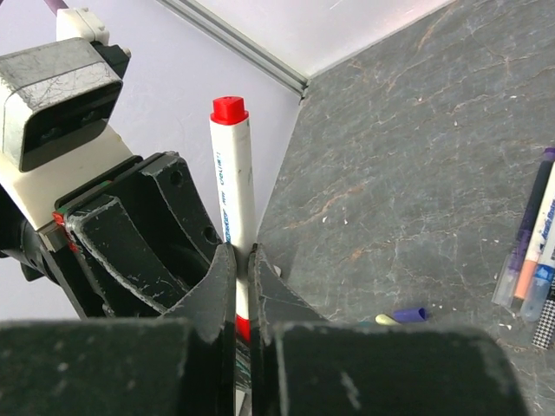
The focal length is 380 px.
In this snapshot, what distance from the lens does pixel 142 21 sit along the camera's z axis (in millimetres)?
680

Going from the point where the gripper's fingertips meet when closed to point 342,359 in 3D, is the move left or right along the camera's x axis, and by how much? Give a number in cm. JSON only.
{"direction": "right", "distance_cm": 1.9}

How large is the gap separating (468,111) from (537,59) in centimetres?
7.3

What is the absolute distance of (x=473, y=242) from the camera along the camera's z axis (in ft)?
1.193

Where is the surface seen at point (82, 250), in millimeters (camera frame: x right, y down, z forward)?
(-79, 17, 146)

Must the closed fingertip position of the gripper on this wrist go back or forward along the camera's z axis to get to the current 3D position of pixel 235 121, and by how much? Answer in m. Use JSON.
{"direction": "back", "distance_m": 0.024}

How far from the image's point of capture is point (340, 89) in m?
0.675

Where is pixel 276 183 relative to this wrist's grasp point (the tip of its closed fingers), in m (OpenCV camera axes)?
(0.009, -0.065, 0.584)

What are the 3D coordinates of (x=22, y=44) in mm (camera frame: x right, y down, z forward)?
(-411, -264, 569)

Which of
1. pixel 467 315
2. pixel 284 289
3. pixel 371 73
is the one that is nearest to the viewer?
pixel 284 289

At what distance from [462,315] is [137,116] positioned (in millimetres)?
597

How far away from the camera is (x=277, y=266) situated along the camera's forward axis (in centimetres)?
61.2

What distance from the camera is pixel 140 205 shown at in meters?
0.171

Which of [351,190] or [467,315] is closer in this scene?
[467,315]

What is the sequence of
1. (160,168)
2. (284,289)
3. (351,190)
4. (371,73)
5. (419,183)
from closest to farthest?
(284,289)
(160,168)
(419,183)
(351,190)
(371,73)

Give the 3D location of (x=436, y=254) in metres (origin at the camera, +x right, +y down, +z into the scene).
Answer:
(0.159, 0.047, 0.389)

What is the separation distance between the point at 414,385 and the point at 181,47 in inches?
31.15

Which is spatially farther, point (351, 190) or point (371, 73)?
point (371, 73)

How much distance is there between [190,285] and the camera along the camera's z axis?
0.182 meters

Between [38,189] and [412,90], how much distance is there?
0.490 meters

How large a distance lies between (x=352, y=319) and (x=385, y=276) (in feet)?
0.210

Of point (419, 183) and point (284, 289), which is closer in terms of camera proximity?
point (284, 289)

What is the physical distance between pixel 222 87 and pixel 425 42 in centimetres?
39.6

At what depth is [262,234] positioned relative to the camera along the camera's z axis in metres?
0.695

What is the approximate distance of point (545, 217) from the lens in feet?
1.029

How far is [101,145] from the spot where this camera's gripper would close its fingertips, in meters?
0.086

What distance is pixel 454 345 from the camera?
0.034m
